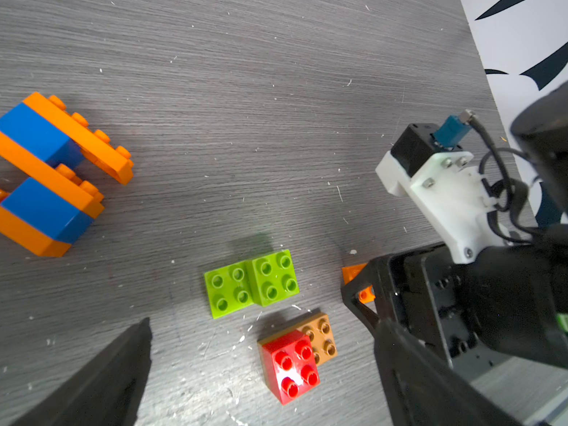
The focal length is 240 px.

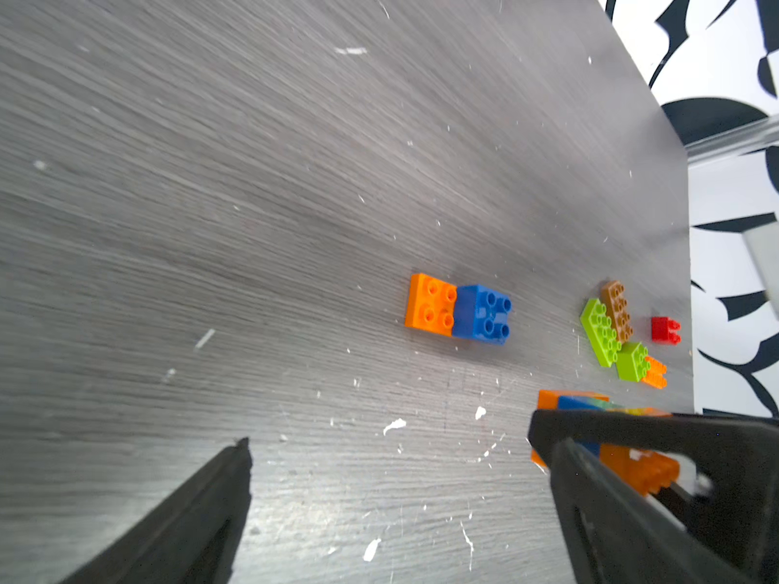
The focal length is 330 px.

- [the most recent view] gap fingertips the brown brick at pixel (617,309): 0.371 meters
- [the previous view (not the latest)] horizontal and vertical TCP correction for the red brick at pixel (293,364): 0.025 meters right, 0.084 meters down
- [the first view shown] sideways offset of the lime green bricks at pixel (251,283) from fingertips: 0.004 meters left
